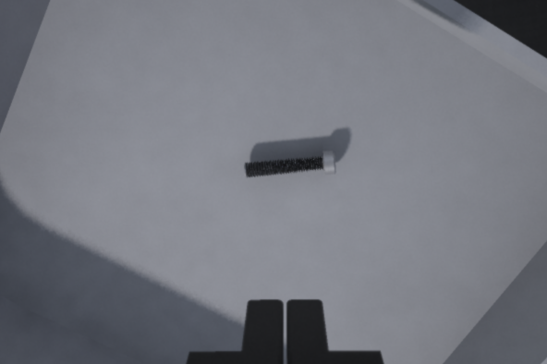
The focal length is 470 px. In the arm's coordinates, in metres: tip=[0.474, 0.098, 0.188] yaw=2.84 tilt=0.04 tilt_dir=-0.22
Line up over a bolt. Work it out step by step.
Bolt: at (292, 165)
Where the gripper would land: (293, 180)
Error right in the image: about 0.000 m
Error up in the image: about 0.011 m
Image right, in the arm's axes = (cos(yaw), sin(yaw)) = (cos(2.84), sin(2.84)) = (-0.955, 0.297)
Image up, in the arm's axes = (-sin(yaw), cos(yaw)) = (-0.297, -0.955)
Move = error right * image right + error up * image up = 0.000 * (-0.955, 0.297) + 0.011 * (-0.297, -0.955) = (-0.003, -0.011) m
Goal = tip + move = (0.474, 0.098) + (-0.003, -0.011) = (0.471, 0.087) m
Distance to move = sqrt((-0.003)^2 + (-0.011)^2) = 0.011 m
Lined up before the move (within 0.02 m)? 0.011 < 0.02, so yes
